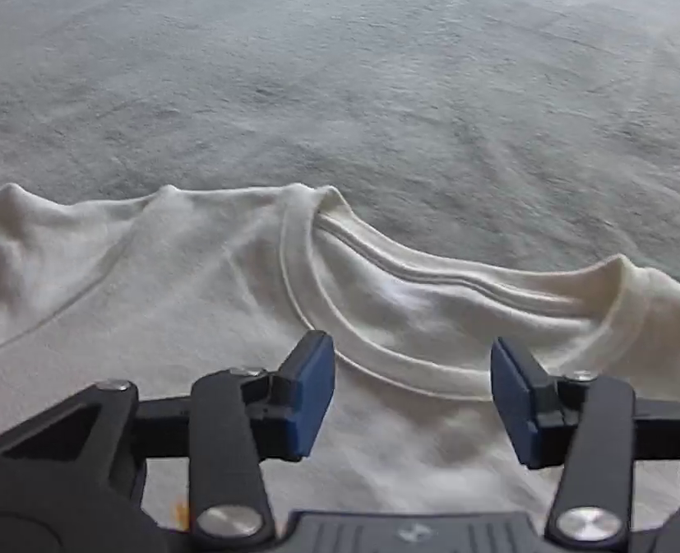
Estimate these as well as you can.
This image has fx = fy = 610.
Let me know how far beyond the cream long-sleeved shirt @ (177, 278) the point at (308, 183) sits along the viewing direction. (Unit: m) Approx. 0.046 metres
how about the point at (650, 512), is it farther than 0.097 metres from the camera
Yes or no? Yes
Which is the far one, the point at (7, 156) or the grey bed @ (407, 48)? The grey bed @ (407, 48)
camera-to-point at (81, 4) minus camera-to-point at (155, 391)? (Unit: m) Approx. 0.290 metres
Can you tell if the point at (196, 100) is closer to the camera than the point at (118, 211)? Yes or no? No
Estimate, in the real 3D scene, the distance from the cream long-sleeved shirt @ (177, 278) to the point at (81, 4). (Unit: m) Approx. 0.398 metres
